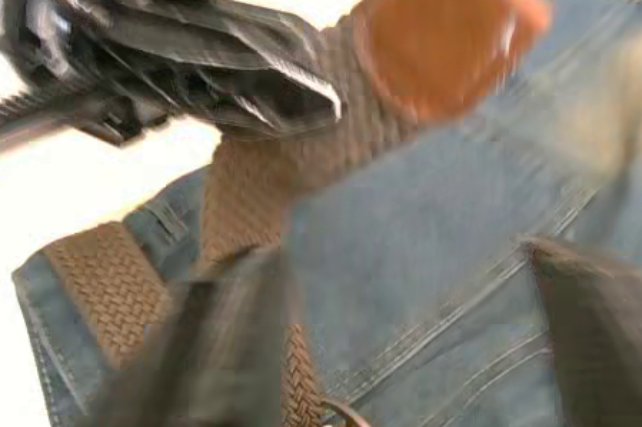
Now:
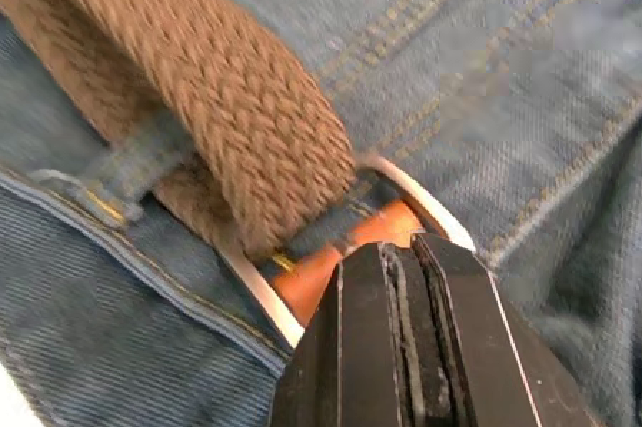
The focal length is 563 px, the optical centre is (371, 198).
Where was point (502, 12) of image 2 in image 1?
[459, 366]
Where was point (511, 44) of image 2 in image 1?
[458, 395]
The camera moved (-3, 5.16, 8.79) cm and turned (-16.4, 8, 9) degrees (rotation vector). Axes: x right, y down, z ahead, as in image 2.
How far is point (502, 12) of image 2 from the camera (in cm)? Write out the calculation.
Same point in image 1: (459, 366)
Lens distortion: small
With the camera's turn undone = (459, 366) rotated by (16.4, -8, -9) degrees = (389, 191)
Shift in y = 191 − 12 = 179 px
Pixels from centre = 191 − 198 = -7 px
Depth = (focal length × move down − pixels from centre × move ahead) ÷ shift = (563 × 5.16 − (-7) × 8.79) ÷ 179 = (2905.08 − (-61.53)) ÷ 179 = 2966.61 ÷ 179 = 16.6 cm
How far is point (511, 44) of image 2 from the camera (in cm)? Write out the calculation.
Same point in image 1: (458, 395)
Lens distortion: small
With the camera's turn undone = (458, 395) rotated by (16.4, -8, -9) degrees = (392, 217)
Shift in y = 217 − 44 = 173 px
Pixels from centre = 217 − 198 = 19 px
Depth = (focal length × move down − pixels from centre × move ahead) ÷ shift = (563 × 5.16 − 19 × 8.79) ÷ 173 = (2905.08 − 167.01) ÷ 173 = 2738.07 ÷ 173 = 15.8 cm
